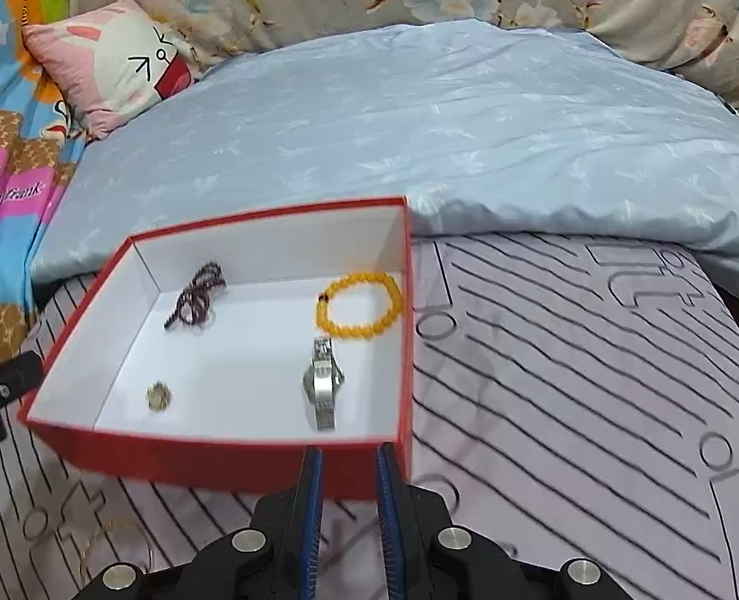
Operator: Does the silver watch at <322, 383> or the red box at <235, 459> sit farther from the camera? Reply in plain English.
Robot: It's the silver watch.
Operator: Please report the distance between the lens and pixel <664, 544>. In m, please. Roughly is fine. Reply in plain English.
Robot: About 0.15 m from the camera.
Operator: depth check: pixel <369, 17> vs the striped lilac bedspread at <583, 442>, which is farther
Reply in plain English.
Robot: Looks like pixel <369, 17>.
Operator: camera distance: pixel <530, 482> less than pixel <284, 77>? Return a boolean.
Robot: true
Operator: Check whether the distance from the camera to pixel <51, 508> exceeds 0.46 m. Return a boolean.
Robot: false
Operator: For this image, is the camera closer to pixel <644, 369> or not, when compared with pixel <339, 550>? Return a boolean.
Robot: false
